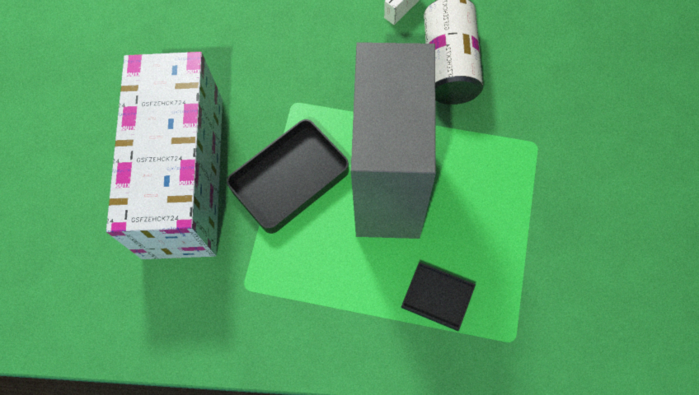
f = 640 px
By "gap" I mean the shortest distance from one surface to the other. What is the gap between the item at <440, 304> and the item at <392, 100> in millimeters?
31
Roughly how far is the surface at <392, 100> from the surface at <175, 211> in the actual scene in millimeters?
252
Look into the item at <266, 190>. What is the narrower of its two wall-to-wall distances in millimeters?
83
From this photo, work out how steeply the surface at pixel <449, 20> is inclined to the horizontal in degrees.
11
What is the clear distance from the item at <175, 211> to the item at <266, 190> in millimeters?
14
